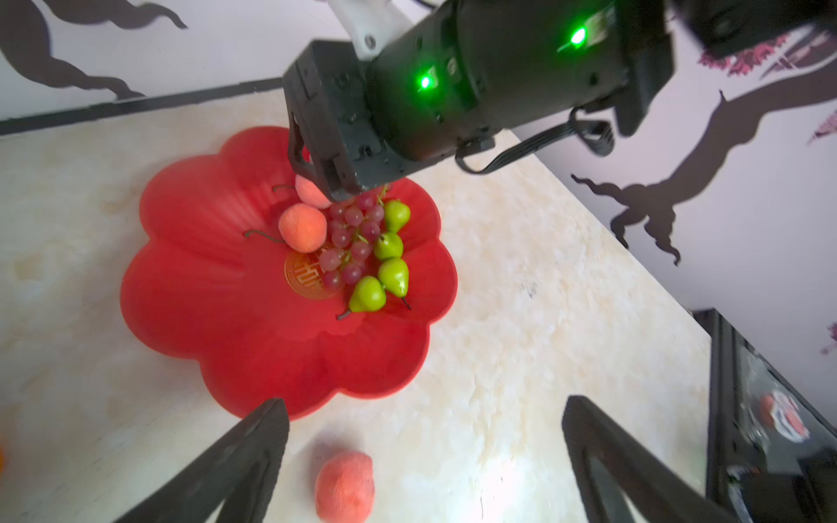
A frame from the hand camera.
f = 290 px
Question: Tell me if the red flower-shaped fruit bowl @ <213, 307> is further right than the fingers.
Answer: No.

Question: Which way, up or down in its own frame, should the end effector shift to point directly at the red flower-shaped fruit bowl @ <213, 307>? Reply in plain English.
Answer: Move down.

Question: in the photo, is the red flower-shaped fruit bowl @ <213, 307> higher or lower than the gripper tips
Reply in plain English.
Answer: In the photo, the red flower-shaped fruit bowl @ <213, 307> appears higher than the gripper tips.

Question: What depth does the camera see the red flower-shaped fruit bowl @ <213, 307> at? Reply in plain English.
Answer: Somewhere near 22.8 centimetres.

